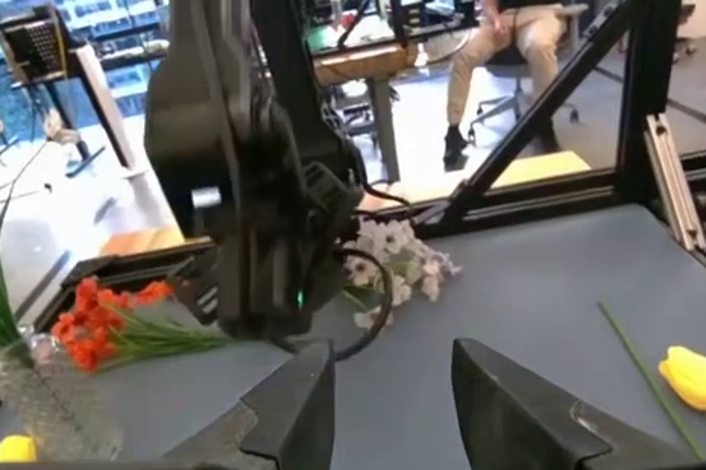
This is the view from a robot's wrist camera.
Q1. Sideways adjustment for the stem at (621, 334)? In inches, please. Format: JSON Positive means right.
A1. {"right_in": 9}

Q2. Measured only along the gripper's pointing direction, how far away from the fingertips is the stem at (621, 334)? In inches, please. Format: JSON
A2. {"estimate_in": 11}

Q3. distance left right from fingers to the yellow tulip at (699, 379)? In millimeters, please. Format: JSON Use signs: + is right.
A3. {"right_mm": 235}

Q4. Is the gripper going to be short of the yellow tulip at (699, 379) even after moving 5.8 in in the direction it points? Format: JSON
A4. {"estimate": true}

